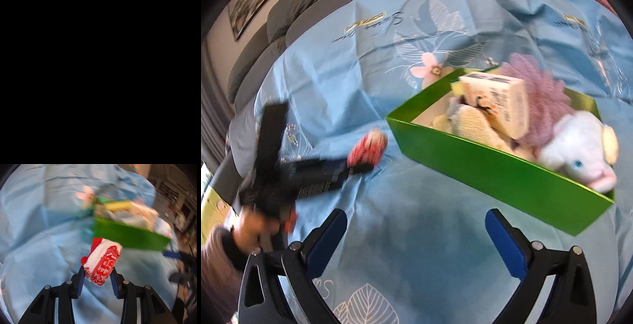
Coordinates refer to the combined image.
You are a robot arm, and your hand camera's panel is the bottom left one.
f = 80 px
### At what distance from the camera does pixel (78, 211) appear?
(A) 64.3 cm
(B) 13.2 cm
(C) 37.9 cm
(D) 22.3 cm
(D)

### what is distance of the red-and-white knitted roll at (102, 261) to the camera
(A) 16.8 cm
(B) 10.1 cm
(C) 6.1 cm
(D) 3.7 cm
(B)

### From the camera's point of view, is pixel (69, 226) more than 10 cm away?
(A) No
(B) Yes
(B)

